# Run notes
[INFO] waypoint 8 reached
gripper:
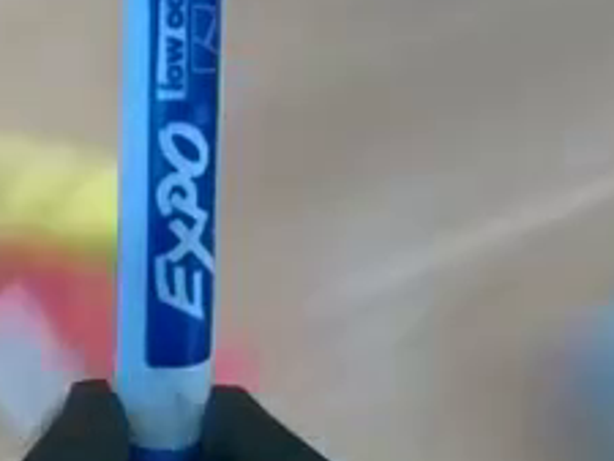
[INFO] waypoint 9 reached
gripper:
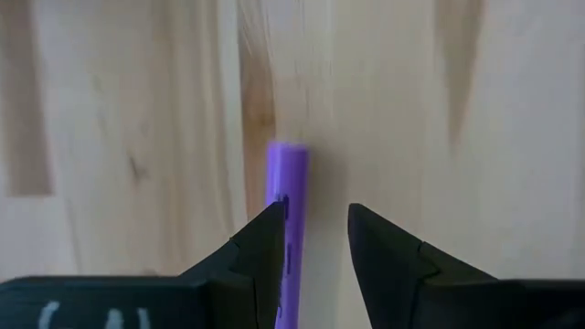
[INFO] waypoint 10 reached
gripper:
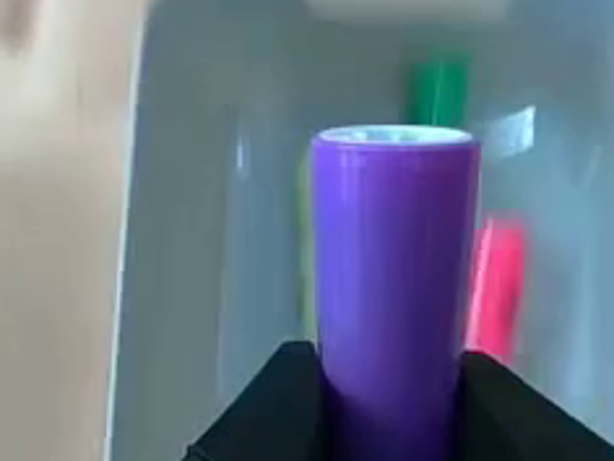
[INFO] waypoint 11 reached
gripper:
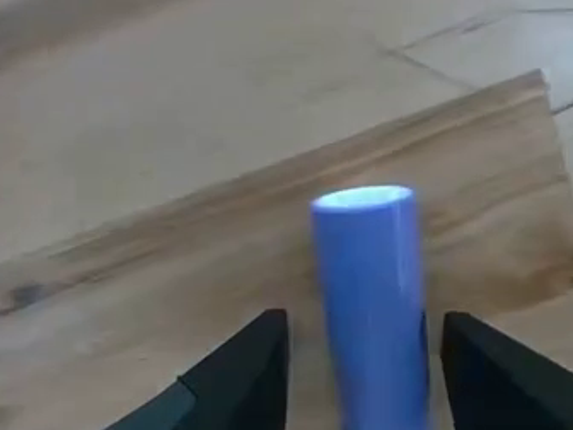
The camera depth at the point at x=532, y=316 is 106 mm.
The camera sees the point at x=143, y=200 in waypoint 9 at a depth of 138 mm.
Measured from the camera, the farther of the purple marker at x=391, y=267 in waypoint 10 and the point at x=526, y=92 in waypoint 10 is the point at x=526, y=92 in waypoint 10.
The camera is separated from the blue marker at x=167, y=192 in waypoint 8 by 90 mm.
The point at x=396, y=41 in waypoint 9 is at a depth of 141 mm.
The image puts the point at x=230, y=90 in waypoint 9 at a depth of 137 mm.
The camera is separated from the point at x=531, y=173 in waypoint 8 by 279 mm.
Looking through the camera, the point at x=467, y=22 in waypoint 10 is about 249 mm away.
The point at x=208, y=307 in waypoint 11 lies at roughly 111 mm from the camera.
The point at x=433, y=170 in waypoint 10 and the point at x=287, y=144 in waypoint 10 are 212 mm apart.
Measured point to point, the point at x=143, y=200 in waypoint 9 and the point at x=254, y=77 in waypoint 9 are 78 mm apart.
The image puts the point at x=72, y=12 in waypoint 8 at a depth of 237 mm.
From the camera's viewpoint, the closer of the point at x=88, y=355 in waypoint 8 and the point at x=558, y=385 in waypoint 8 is the point at x=88, y=355 in waypoint 8.
